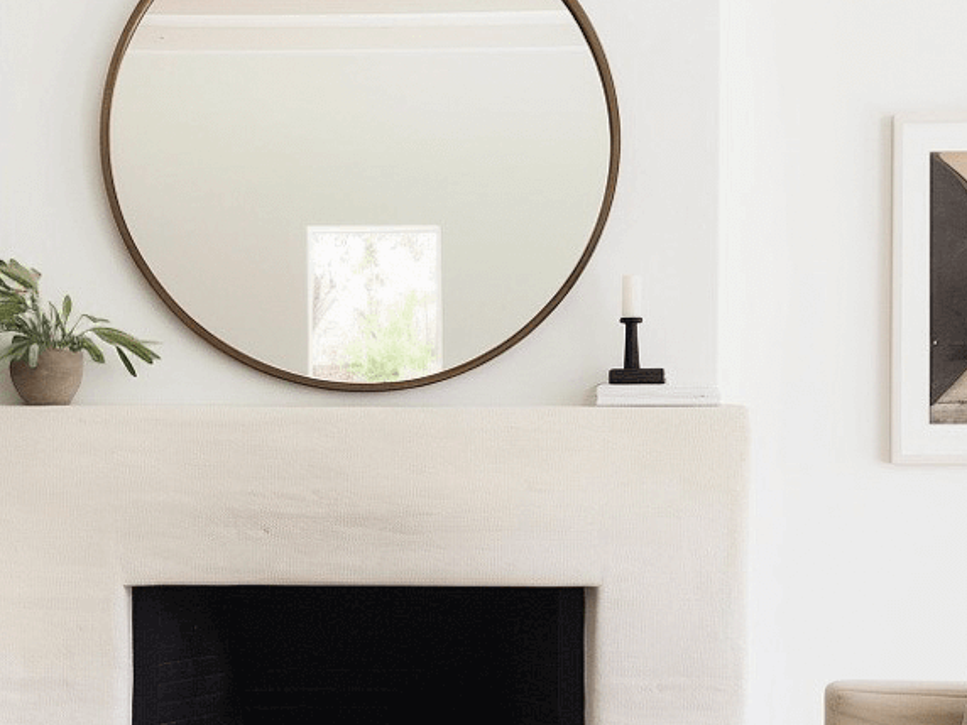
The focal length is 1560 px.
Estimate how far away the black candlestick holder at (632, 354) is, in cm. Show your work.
Edge pixels: (634, 316), (634, 384)
True size ~ 16.6 cm
Apparent size = 384 - 316 = 68 px
Depth = focal length * true size / apparent size = 1560 * 16.6 / 68 = 380.8 cm
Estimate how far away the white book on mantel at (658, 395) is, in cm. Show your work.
Edge pixels: (595, 394), (720, 394)
True size ~ 30.3 cm
Apparent size = 720 - 595 = 125 px
Depth = focal length * true size / apparent size = 1560 * 30.3 / 125 = 378.1 cm
